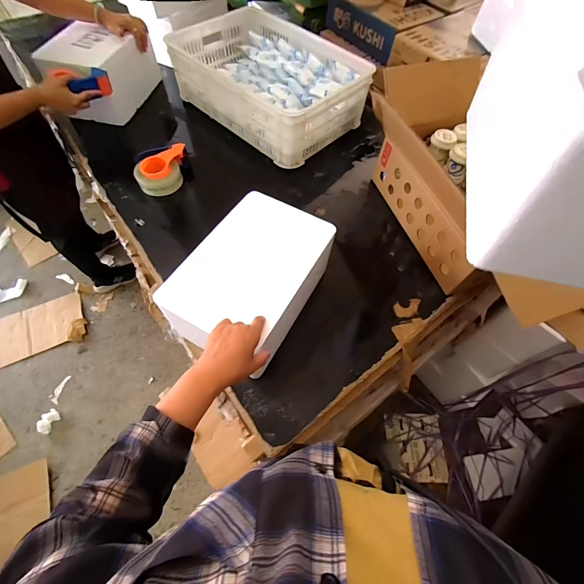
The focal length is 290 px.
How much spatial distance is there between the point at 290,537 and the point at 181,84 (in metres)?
1.285

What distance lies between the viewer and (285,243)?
62.1cm

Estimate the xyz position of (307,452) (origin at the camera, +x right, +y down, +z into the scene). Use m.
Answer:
(0.016, 0.166, 0.305)

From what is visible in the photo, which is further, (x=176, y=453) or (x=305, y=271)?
(x=305, y=271)

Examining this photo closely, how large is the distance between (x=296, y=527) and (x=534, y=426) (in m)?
1.594

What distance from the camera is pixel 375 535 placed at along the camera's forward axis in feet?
0.760

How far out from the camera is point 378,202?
933 millimetres

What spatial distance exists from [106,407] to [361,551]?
143.7 centimetres

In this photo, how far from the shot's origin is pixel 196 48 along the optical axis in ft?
3.358

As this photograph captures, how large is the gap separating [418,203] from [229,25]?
959 mm

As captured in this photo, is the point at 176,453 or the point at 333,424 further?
the point at 333,424

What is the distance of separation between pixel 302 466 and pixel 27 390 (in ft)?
5.261

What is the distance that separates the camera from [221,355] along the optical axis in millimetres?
440

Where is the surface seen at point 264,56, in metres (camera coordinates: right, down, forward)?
(-0.097, -0.820, 1.023)

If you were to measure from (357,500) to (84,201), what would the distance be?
2075mm

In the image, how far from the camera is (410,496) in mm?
270

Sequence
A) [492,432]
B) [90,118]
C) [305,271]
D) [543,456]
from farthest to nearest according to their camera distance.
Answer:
[492,432]
[543,456]
[90,118]
[305,271]

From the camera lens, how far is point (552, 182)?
0.231 metres

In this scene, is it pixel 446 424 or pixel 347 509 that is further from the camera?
pixel 446 424

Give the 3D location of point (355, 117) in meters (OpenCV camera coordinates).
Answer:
(0.218, -0.601, 1.012)

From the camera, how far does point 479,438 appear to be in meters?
1.308

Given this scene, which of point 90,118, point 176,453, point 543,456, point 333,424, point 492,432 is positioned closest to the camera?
point 176,453

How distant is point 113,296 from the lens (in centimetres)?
157.4
